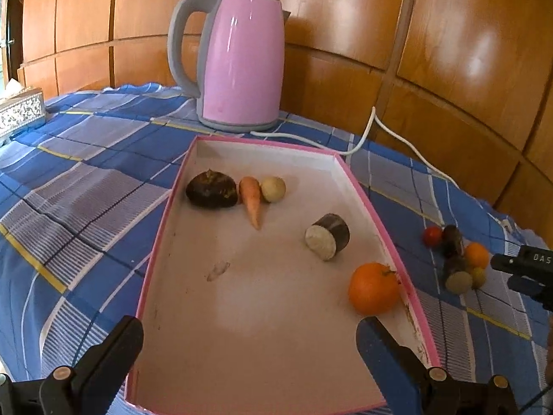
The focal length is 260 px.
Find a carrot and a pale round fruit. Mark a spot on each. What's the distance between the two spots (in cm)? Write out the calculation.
Carrot: at (250, 188), depth ≈ 25.2 cm
Pale round fruit: at (273, 188), depth ≈ 25.6 cm
Difference across the image ≈ 2.3 cm
Depth difference = 25.6 − 25.2 = 0.4 cm
Total distance = √(difference across the image² + depth difference²) = √(2.3² + 0.4²) = 2.3 cm
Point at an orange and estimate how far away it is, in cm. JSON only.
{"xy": [374, 285], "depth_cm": 16.4}
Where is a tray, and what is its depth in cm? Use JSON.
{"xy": [256, 344], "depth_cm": 15.9}
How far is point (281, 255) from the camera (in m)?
0.216
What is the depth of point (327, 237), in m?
0.202
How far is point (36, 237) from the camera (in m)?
0.194
